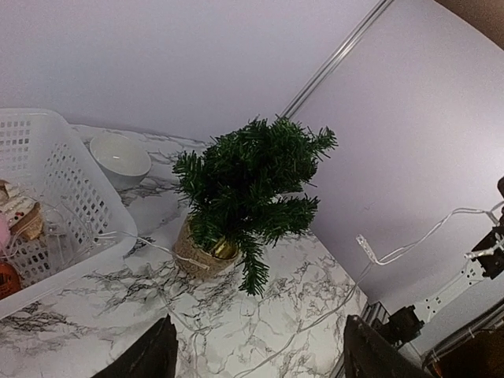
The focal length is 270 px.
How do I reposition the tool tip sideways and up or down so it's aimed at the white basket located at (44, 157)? 319 millimeters to the left; 9 millimeters up
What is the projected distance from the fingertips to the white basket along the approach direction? 238 millimeters
